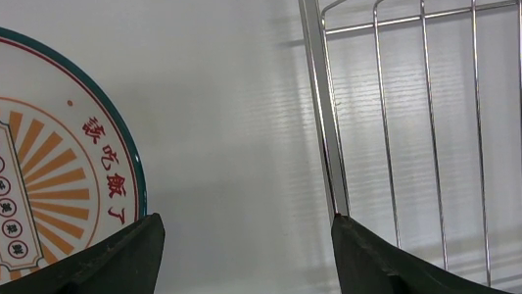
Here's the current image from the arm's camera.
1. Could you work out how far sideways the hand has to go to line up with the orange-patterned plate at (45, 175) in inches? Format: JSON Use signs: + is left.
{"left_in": 5.1}
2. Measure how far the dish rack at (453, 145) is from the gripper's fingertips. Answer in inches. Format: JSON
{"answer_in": 7.2}
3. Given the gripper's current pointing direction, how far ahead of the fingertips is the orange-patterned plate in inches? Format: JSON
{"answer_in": 2.9}
